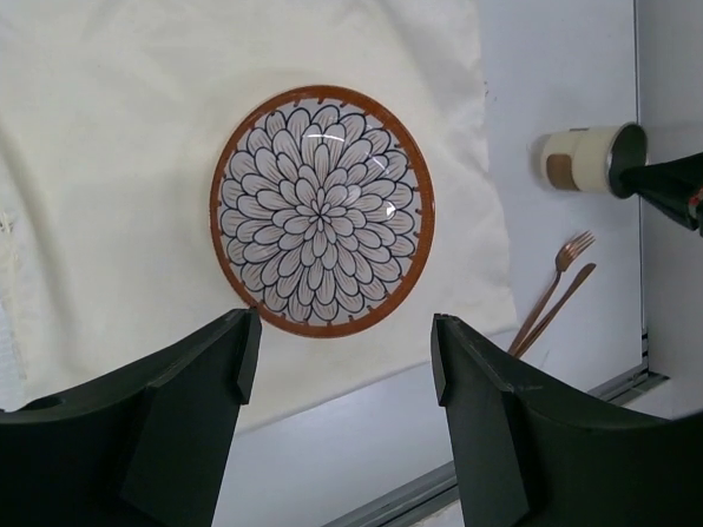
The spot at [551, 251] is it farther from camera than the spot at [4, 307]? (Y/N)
Y

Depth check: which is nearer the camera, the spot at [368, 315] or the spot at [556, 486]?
The spot at [556, 486] is in front.

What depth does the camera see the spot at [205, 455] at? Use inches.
Roughly 4.4 in.

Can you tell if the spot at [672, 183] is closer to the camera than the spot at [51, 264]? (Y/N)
N

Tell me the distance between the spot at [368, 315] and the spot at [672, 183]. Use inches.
Somewhere around 12.9 in.

